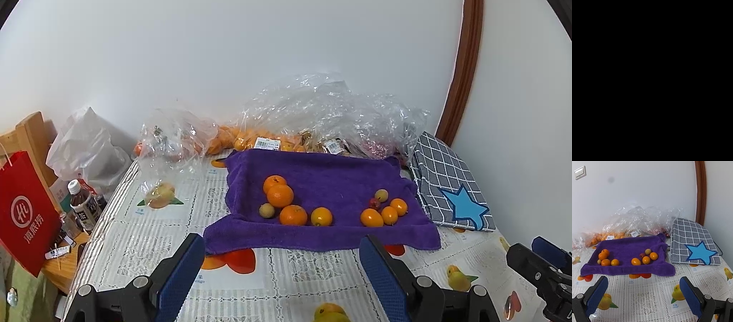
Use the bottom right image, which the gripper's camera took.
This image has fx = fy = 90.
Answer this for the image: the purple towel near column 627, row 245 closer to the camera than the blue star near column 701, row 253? No.
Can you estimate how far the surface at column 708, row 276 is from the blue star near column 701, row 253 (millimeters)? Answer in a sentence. Going straight from the blue star near column 701, row 253 to the surface at column 708, row 276 covers 116 mm.
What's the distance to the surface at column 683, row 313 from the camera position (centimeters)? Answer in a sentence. The surface at column 683, row 313 sits 19.2 cm from the camera.
